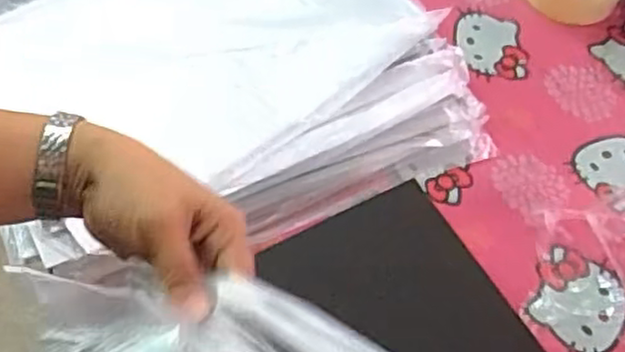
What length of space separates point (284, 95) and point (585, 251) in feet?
0.91

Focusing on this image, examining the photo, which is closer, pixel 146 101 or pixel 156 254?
pixel 156 254

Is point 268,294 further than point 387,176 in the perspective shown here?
No

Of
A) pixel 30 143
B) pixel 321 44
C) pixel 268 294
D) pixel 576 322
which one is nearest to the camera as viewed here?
pixel 268 294

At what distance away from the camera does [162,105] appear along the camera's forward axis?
1.956ft

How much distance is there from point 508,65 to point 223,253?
1.431 feet

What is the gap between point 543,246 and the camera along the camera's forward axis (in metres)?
0.60

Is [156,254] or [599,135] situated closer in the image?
[156,254]

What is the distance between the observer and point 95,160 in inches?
14.98

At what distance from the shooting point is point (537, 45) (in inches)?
28.12

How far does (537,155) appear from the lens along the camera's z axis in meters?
0.65

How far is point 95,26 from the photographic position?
0.63 m

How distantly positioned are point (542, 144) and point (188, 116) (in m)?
0.32

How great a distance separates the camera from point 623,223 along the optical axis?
599mm

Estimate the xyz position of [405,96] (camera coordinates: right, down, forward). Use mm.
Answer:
(79, -70, 618)

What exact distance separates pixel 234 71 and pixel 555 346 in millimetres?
343

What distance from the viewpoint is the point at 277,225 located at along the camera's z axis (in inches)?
22.61

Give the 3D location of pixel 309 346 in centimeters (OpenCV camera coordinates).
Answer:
(-0.2, 8.0, 33.0)

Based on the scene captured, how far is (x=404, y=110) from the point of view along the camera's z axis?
61.8 cm

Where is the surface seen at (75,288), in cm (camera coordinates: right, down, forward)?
(-11.4, 5.4, 32.4)

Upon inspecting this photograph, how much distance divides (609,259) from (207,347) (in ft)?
1.31

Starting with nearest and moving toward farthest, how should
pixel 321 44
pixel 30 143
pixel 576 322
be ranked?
pixel 30 143 < pixel 576 322 < pixel 321 44

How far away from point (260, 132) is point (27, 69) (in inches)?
8.65
